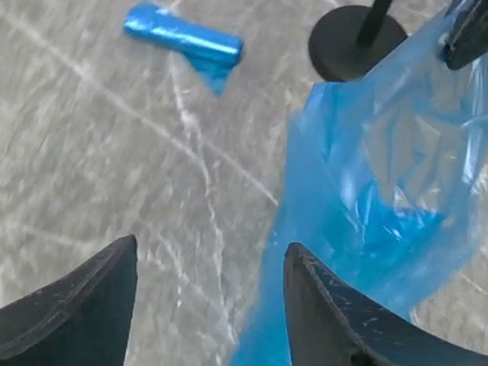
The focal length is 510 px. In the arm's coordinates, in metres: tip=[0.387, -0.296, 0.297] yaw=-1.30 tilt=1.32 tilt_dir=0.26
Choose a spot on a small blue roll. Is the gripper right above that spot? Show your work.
Small blue roll: at (213, 50)
Where the gripper would land: (204, 362)
Gap right in the image ≈ -0.001 m
Gap up in the image ≈ 0.292 m
Image right, in the arm's axes = (cos(yaw), sin(yaw)) = (cos(-1.30), sin(-1.30)) = (0.267, -0.964)
Image up, in the arm's axes = (-sin(yaw), cos(yaw)) = (0.964, 0.267)
Move = gap right × image right + gap up × image up = -0.001 × (0.267, -0.964) + 0.292 × (0.964, 0.267) = (0.281, 0.079) m
New position = tip + move = (0.387, -0.296) + (0.281, 0.079) = (0.668, -0.217) m
Distance to move = √(0.281² + 0.079²) = 0.292 m
Lined up (within 0.02 m)? 0.292 ≥ 0.02, so no
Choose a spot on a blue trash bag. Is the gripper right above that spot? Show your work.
Blue trash bag: at (388, 147)
Where the gripper would land: (204, 362)
Gap right in the image ≈ 0.063 m
Gap up in the image ≈ 0.044 m
Image right, in the arm's axes = (cos(yaw), sin(yaw)) = (cos(-1.30), sin(-1.30)) = (0.267, -0.964)
Image up, in the arm's axes = (-sin(yaw), cos(yaw)) = (0.964, 0.267)
Move = gap right × image right + gap up × image up = 0.063 × (0.267, -0.964) + 0.044 × (0.964, 0.267) = (0.059, -0.049) m
New position = tip + move = (0.387, -0.296) + (0.059, -0.049) = (0.446, -0.345) m
Distance to move = √(0.059² + (-0.049)²) = 0.077 m
Lined up (within 0.02 m)? 0.077 ≥ 0.02, so no
